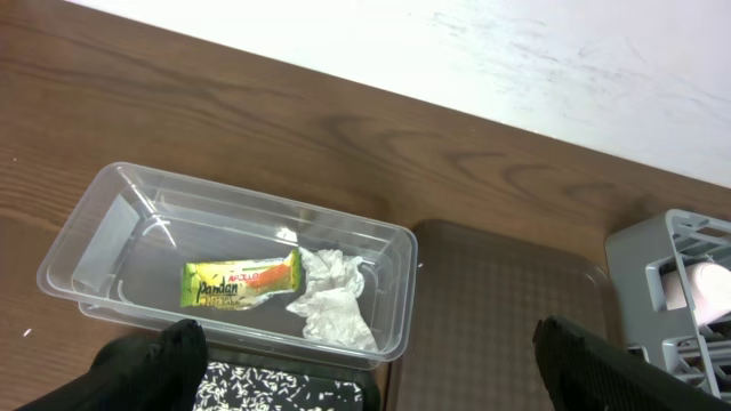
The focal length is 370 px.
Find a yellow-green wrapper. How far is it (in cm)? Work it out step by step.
Location: (222, 284)
Endpoints: (181, 290), (300, 275)
Apparent span = √((300 - 181)² + (290 - 275)²) = 120 px
Real span ≈ 12.8 cm
Depth = focal length × real span / apparent span = 370 × 12.8 / 120 = 39.5 cm
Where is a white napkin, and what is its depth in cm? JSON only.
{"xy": [336, 325], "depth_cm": 39.6}
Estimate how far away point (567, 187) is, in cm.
60.0
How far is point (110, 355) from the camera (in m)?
0.364
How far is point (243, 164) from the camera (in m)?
0.508
